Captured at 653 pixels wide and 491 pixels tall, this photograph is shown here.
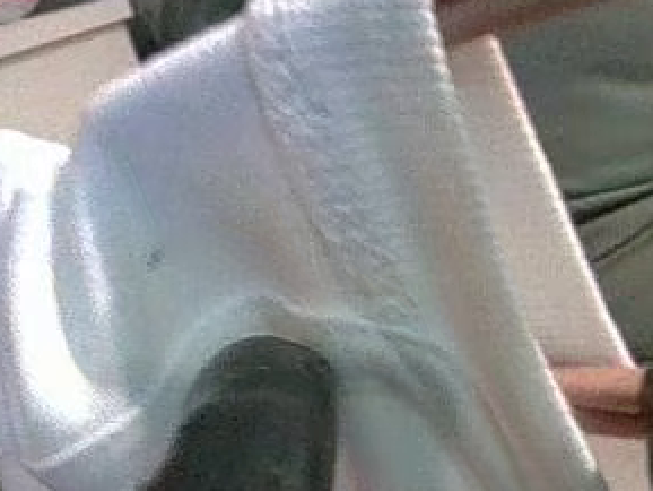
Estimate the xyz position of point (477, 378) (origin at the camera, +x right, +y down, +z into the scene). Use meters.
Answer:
(0.016, 0.014, 0.094)

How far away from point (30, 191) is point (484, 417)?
0.191 ft

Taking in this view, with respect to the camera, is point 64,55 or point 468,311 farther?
point 64,55

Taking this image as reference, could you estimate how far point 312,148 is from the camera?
9.0 centimetres

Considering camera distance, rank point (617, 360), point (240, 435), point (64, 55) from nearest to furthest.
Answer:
point (240, 435) < point (617, 360) < point (64, 55)

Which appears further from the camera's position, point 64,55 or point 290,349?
point 64,55

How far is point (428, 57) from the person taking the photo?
3.26 inches

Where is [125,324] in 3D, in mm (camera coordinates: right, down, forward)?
(-23, 9, 107)

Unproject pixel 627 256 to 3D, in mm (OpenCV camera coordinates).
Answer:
(288, 10, 853)

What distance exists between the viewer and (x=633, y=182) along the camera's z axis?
854 mm

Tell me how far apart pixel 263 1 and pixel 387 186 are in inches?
0.84

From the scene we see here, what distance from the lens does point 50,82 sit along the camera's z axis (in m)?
0.877

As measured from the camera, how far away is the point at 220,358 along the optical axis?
9.3 centimetres

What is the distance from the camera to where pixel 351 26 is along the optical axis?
8.5 cm

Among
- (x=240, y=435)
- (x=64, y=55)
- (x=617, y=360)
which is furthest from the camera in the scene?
(x=64, y=55)

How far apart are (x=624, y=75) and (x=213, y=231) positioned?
819mm

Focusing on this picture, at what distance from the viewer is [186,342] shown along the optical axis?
0.345 ft

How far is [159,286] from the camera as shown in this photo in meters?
0.106

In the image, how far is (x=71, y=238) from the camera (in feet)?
0.352

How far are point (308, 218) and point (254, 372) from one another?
1.7 centimetres

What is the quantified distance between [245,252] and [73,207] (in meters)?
0.021
